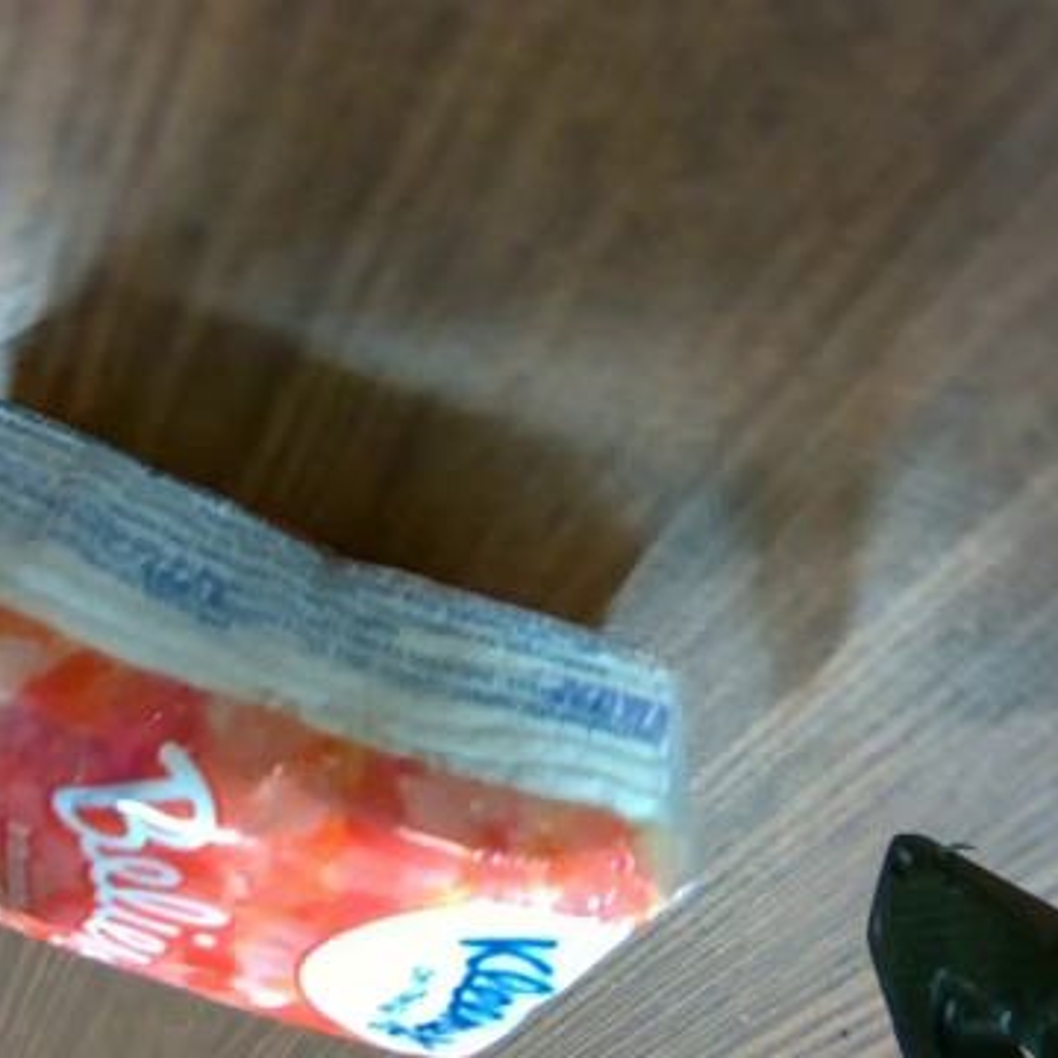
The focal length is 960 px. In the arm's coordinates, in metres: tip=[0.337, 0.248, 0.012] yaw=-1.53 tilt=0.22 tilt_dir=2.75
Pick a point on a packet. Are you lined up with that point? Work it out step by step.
Packet: pixel (283, 774)
Spot straight below the gripper: (412, 876)
Offset right in the image ~ -0.009 m
Offset up in the image ~ 0.025 m
Image right, in the arm's axes = (cos(yaw), sin(yaw)) = (cos(-1.53), sin(-1.53)) = (0.041, -0.999)
Image up, in the arm's axes = (-sin(yaw), cos(yaw)) = (0.999, 0.041)
Move = offset right * image right + offset up * image up = -0.009 * (0.041, -0.999) + 0.025 * (0.999, 0.041) = (0.025, 0.010) m
New position = tip + move = (0.337, 0.248) + (0.025, 0.010) = (0.362, 0.258) m
Distance to move = sqrt(0.025**2 + 0.010**2) = 0.027 m
Lined up (within 0.02 m)? 0.027 >= 0.02, so no
